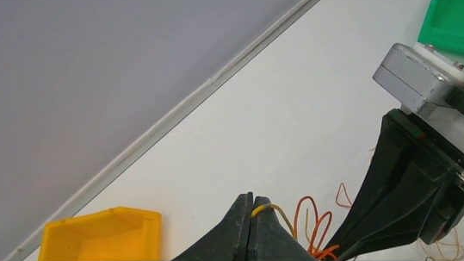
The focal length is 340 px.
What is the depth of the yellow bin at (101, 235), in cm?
53.6
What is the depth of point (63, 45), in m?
0.49
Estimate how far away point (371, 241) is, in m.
0.27
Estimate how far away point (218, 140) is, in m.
0.64
